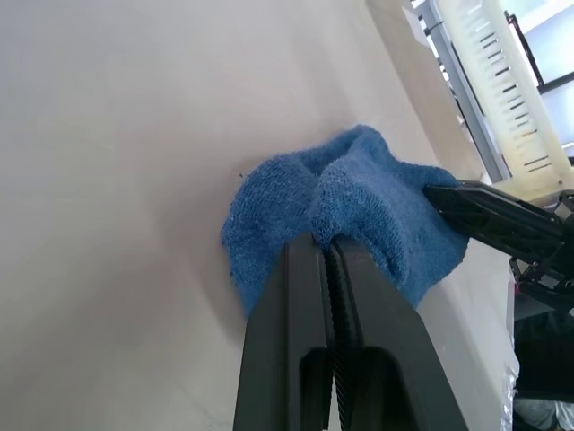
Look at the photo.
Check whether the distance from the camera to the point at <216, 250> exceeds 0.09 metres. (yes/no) Yes.
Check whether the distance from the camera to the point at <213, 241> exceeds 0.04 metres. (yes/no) Yes.
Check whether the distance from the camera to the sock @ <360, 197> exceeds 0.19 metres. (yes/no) No.
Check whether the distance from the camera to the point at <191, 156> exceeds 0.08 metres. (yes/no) Yes.
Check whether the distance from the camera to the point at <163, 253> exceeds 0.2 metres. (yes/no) No.
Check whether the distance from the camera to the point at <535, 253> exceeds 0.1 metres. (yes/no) Yes.
